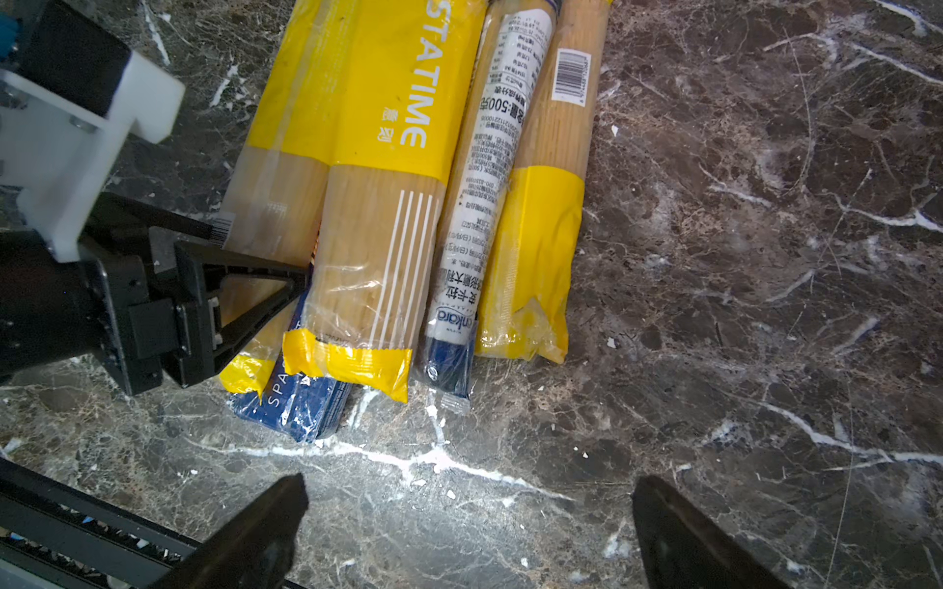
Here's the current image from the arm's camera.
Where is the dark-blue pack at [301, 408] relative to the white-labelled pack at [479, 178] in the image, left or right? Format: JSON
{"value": "left"}

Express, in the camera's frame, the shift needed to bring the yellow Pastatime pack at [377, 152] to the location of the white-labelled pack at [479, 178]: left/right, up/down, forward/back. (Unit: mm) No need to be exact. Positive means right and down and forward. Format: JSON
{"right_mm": 62, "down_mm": 11, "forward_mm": 9}

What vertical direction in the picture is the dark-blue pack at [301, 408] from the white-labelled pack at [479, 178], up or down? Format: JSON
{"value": "down"}

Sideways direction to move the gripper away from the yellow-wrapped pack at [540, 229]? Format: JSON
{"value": "left"}

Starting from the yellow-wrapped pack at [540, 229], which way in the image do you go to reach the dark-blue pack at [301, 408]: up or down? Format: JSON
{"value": "down"}

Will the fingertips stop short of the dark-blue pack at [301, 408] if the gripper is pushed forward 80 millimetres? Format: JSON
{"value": true}

